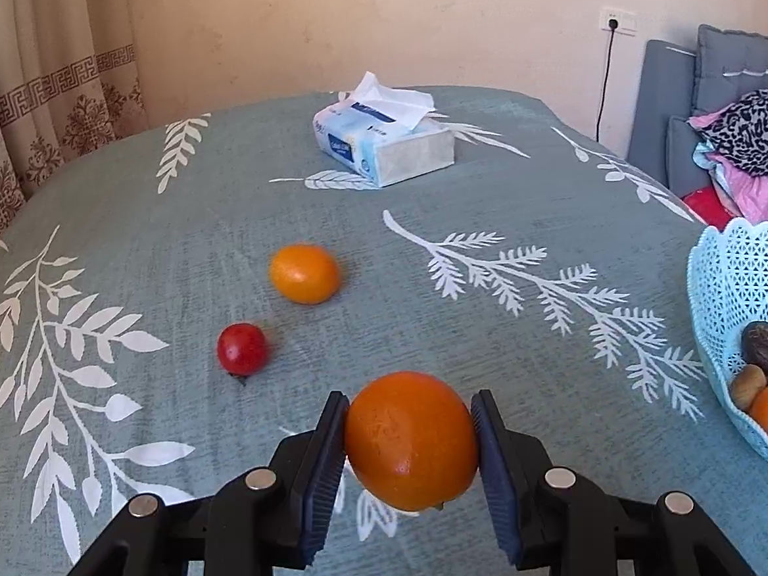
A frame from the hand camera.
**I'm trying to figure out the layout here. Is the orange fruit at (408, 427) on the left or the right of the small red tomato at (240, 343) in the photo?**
right

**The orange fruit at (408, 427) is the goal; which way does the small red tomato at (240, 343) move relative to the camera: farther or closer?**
closer

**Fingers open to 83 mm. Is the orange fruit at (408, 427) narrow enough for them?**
Yep.

